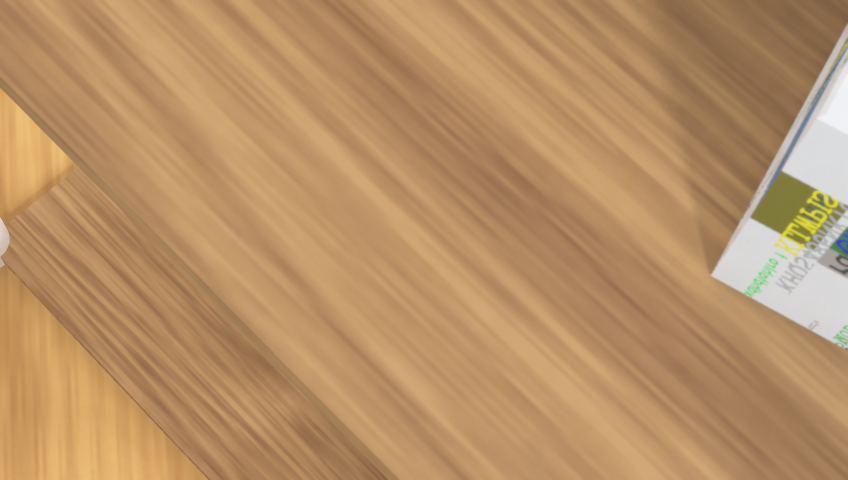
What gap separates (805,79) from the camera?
269 millimetres

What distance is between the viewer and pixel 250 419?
51.3 cm

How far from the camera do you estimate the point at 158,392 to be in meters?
0.515

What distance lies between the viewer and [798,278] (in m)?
0.234

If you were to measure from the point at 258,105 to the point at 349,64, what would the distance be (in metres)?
0.020

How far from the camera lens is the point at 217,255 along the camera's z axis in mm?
247

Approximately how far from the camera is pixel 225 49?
0.265 m

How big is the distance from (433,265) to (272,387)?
0.281 metres

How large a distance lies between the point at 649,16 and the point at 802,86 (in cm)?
3.4

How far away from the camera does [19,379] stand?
20.63 inches

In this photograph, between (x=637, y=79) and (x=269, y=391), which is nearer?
(x=637, y=79)

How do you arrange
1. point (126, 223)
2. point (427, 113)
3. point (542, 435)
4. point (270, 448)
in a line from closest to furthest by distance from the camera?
point (542, 435), point (427, 113), point (270, 448), point (126, 223)

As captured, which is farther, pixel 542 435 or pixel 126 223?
pixel 126 223

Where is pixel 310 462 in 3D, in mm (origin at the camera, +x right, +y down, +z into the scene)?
(-43, 84, 508)

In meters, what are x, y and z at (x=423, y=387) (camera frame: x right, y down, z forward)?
(0.000, 0.026, 0.239)

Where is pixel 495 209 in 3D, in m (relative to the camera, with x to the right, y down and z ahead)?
(0.014, -0.006, 0.254)

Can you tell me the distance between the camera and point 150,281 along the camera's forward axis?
53.3 centimetres

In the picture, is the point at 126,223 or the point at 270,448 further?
the point at 126,223

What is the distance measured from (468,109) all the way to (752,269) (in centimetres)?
6.3

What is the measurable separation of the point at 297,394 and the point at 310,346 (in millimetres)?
281

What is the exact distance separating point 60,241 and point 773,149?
1.146 feet

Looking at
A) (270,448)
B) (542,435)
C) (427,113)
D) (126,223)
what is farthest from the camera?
(126,223)

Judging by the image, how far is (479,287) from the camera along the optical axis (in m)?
0.248
